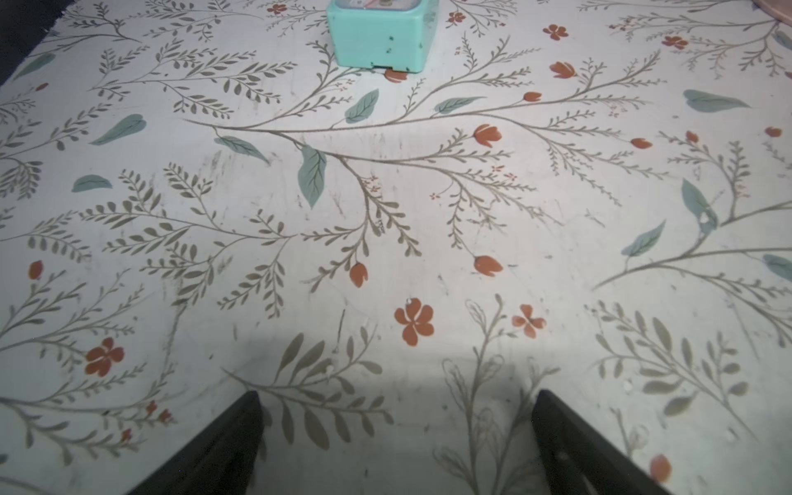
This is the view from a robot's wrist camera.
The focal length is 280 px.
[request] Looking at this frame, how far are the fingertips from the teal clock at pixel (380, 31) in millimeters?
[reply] 182 millimetres
